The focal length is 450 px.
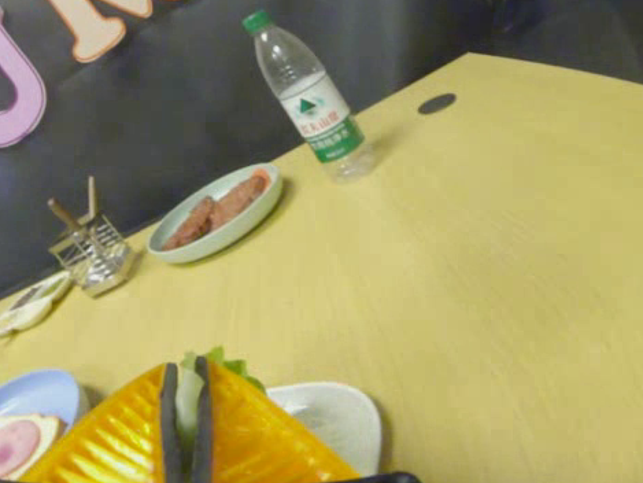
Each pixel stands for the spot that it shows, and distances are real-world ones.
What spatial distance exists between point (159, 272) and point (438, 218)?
0.365 meters

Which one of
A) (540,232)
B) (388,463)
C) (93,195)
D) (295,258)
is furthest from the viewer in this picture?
(93,195)

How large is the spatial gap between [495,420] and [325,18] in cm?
76.8

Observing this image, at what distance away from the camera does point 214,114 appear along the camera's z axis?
807mm

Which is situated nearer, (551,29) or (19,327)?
(19,327)

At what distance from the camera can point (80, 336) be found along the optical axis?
492 millimetres

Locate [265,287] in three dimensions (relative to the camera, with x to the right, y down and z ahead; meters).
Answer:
(-0.051, 0.050, 0.418)

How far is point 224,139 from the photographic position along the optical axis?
2.732 feet

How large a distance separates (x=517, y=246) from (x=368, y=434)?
0.596 feet

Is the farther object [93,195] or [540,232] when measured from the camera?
[93,195]

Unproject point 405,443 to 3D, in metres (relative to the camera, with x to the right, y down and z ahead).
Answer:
(0.051, 0.122, 0.215)

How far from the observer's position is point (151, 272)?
1.889ft

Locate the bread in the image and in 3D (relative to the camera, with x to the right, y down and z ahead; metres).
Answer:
(3, 446), at (-0.249, 0.217, 0.277)

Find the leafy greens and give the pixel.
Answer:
[192,394]

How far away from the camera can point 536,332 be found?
0.236 metres

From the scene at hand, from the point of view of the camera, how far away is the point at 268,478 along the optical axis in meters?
0.085

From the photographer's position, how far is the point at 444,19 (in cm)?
68.4

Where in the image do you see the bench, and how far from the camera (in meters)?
(540, 260), 0.283 meters

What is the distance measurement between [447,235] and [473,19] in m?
0.569

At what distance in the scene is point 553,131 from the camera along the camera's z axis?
0.401 m
